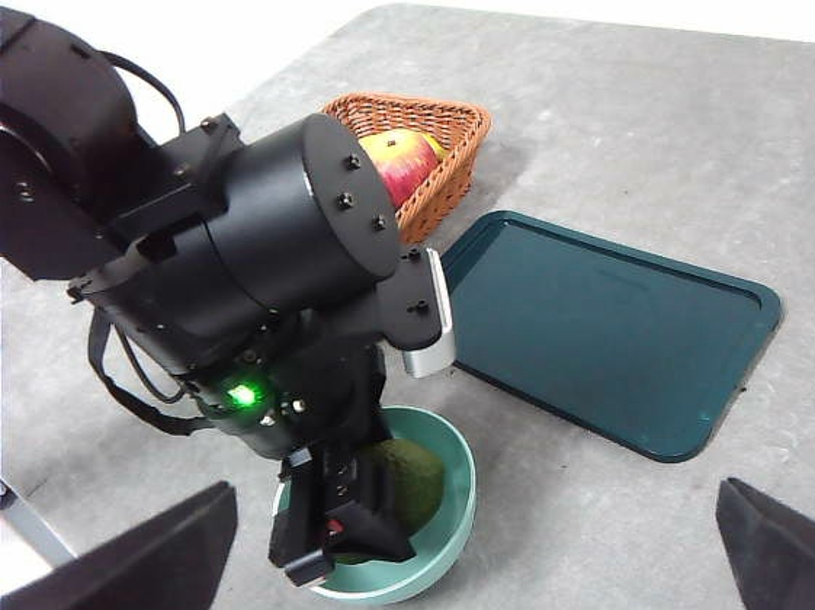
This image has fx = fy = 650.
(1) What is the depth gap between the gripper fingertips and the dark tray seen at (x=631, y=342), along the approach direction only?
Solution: Along the tool axis, the dark tray seen at (x=631, y=342) sits beyond the tool tip by 33.7 centimetres.
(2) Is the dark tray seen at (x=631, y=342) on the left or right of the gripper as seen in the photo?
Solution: For alignment with the dark tray seen at (x=631, y=342), the direction of travel is right.
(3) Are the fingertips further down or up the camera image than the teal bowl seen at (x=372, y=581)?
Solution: The fingertips are further up in the camera image.
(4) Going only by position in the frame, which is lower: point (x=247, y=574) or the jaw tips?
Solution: In the frame, point (x=247, y=574) appears lower than the jaw tips.
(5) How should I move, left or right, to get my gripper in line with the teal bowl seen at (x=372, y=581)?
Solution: Relative to the gripper, the teal bowl seen at (x=372, y=581) is on the left.
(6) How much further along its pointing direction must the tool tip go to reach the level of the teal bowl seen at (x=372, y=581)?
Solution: Looking down the gripper's axis, the fingertips are behind the teal bowl seen at (x=372, y=581) by 18.9 centimetres.
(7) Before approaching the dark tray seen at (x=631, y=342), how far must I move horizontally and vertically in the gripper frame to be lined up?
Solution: To line the gripper up with the dark tray seen at (x=631, y=342) in its own frame, it should move 11.2 centimetres right and 9.8 centimetres down.
